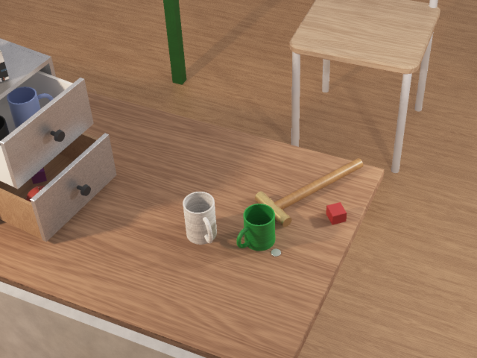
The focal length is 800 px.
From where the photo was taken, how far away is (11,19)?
3.747m

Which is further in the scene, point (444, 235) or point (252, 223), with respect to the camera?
point (444, 235)

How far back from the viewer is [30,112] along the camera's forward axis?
1.814 metres

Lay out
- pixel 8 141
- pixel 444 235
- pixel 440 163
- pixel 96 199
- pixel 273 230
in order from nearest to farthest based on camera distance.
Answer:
1. pixel 8 141
2. pixel 273 230
3. pixel 96 199
4. pixel 444 235
5. pixel 440 163

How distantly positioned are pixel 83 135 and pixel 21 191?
0.206 meters

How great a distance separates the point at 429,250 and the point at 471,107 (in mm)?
800

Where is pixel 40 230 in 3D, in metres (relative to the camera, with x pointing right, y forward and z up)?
(-0.447, 1.801, -0.115)

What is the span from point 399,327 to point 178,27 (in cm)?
147.2

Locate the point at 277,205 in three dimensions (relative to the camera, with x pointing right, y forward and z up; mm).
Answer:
(92, 1865, -62)

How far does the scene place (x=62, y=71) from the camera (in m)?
3.416

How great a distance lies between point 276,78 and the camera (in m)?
3.316

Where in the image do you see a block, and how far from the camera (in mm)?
[336,213], 1829 mm

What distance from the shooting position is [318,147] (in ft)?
9.793

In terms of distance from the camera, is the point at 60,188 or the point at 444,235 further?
the point at 444,235

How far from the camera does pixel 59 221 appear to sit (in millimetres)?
1841

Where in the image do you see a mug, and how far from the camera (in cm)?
(200, 222), 176.7 cm

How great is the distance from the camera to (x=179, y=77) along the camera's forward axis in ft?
10.769

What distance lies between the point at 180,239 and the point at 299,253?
0.903ft

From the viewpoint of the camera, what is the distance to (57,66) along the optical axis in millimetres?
3442
